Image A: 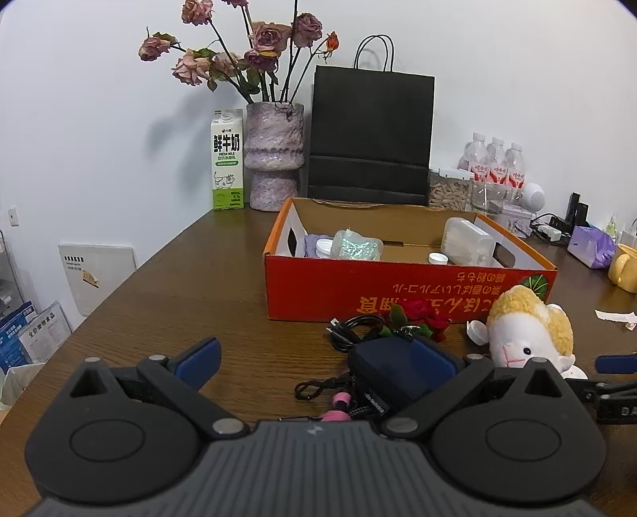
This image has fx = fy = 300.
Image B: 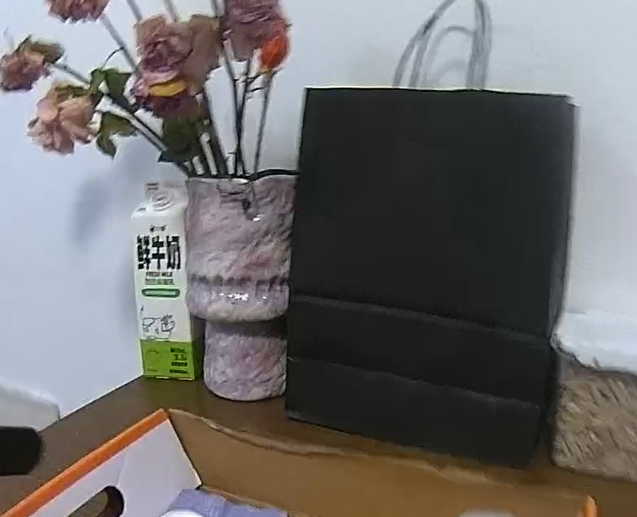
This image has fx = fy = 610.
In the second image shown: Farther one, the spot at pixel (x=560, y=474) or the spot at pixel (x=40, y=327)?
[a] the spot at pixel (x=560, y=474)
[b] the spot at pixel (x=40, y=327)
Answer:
b
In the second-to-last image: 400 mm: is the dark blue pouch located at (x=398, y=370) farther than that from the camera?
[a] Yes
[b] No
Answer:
b
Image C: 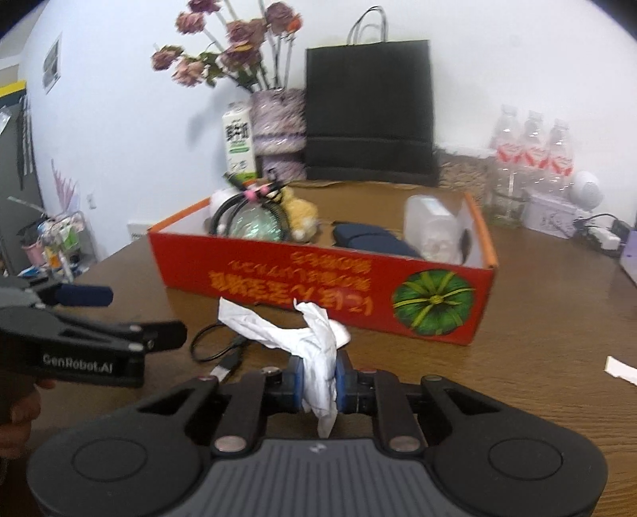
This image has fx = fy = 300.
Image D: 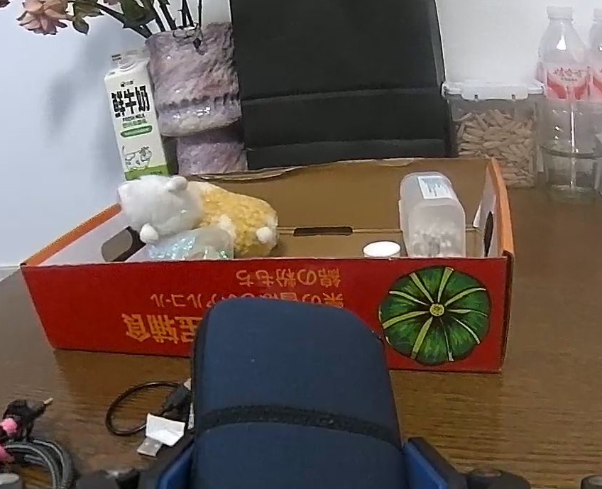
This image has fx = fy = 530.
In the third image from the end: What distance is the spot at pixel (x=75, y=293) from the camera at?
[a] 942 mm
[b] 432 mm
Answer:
a
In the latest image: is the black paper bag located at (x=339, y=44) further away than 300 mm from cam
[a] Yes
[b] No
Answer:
a
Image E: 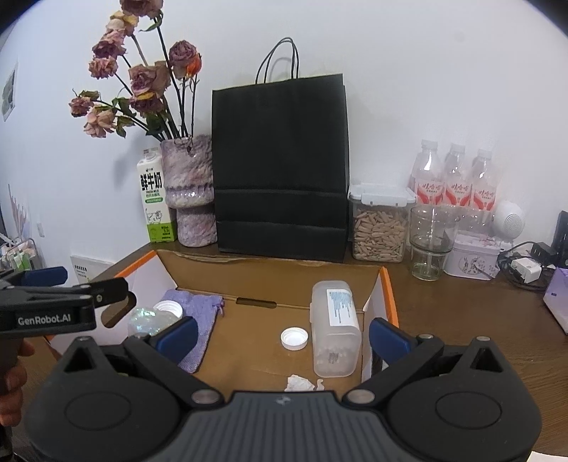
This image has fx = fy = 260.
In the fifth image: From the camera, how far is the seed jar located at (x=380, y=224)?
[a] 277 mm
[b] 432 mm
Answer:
b
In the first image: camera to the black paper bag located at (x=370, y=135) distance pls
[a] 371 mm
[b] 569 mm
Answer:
b
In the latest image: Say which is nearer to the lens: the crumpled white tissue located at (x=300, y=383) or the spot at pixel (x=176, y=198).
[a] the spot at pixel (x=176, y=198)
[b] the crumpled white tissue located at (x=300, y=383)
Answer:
b
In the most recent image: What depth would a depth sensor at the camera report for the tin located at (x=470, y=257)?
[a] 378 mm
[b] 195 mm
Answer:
a
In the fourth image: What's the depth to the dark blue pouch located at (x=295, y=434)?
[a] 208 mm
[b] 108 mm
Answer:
b
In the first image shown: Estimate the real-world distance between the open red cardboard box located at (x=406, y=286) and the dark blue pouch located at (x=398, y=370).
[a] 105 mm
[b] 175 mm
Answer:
a
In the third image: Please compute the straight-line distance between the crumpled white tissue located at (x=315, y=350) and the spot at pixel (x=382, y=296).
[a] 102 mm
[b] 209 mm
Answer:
a
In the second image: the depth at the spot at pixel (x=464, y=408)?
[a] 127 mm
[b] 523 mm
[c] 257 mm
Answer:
b
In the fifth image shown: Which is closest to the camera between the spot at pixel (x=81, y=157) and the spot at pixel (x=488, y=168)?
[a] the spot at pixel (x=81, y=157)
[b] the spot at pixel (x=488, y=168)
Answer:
b
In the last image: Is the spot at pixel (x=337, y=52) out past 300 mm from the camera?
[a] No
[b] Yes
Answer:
b
